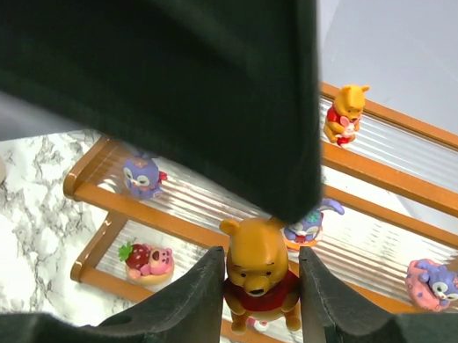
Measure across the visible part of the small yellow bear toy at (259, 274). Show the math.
Actual size ~ 2.6 cm
Opposite edges: (227, 277), (293, 272)
Size in pixels = sqrt((293 - 227)**2 + (277 - 272)**2) = 66 px
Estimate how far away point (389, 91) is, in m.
0.65
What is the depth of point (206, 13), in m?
0.05
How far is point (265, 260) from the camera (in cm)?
11.8
